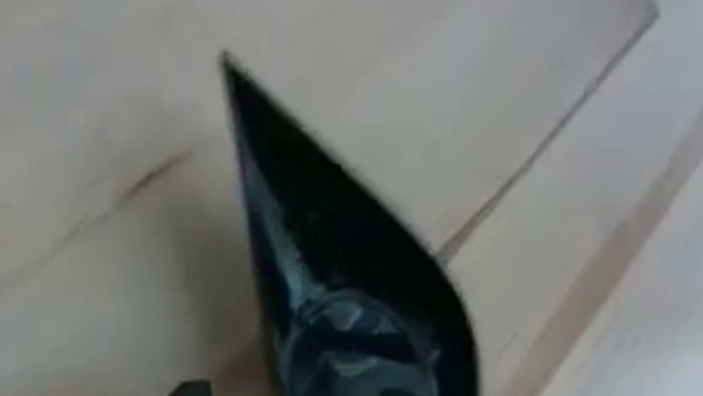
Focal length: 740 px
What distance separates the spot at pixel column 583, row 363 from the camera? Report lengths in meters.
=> 0.197 m
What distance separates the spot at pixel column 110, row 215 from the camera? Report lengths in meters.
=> 0.122 m
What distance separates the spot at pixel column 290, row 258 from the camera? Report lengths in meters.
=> 0.122 m
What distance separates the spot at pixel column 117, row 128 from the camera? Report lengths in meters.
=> 0.125 m
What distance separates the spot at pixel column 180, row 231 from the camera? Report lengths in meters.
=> 0.130 m
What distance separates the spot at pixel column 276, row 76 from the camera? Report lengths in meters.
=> 0.149 m
